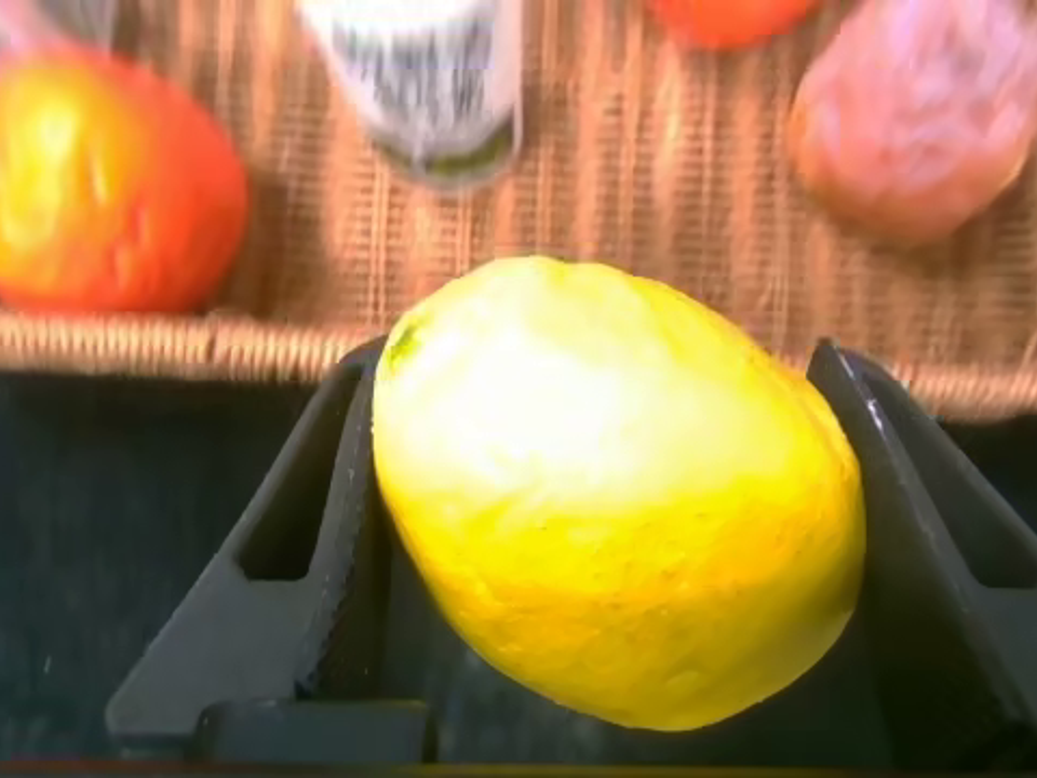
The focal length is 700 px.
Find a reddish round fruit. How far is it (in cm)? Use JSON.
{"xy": [919, 109], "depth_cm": 19.7}
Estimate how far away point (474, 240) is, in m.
0.25
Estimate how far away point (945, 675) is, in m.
0.08
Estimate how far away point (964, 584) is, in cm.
7.8
